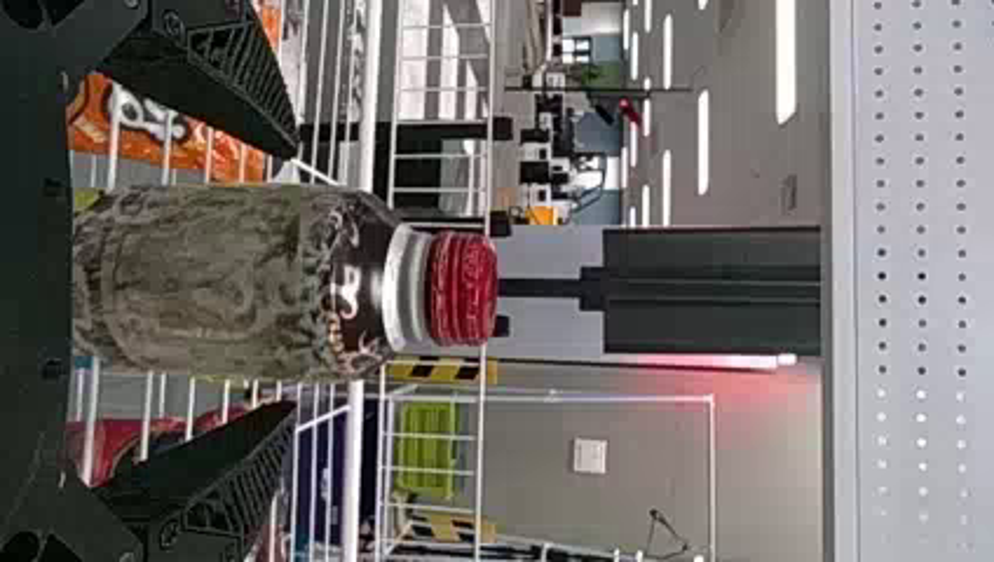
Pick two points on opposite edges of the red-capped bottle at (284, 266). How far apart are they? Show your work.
Physical span: about 5.8 cm
Endpoints: (284, 186), (284, 378)
Span in the image = 378 - 186 = 192 px
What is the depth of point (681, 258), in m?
1.35
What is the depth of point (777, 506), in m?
1.81
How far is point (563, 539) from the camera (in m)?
1.91
